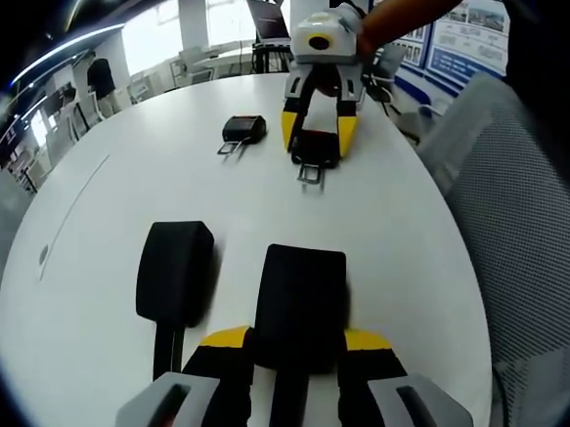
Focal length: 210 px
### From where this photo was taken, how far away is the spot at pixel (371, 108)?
34.3 cm

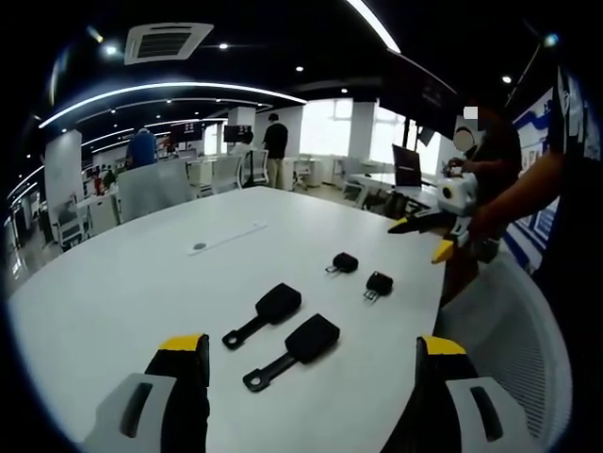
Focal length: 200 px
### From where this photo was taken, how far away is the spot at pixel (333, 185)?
464.6 cm

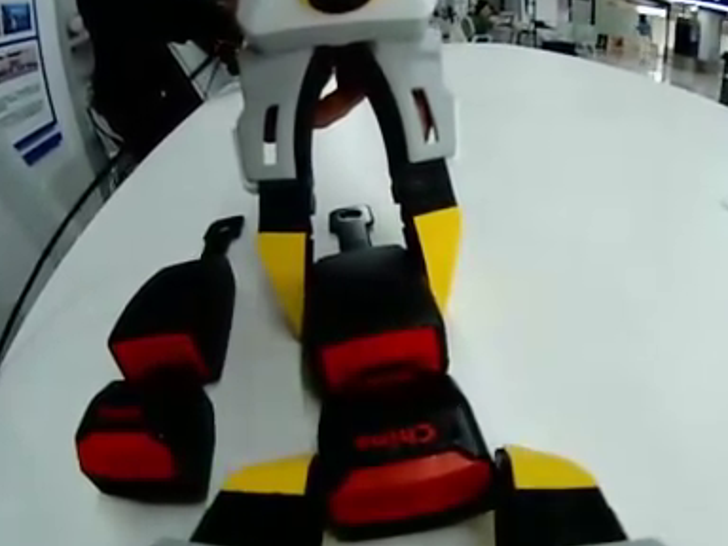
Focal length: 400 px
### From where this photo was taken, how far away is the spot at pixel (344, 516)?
9.6 cm

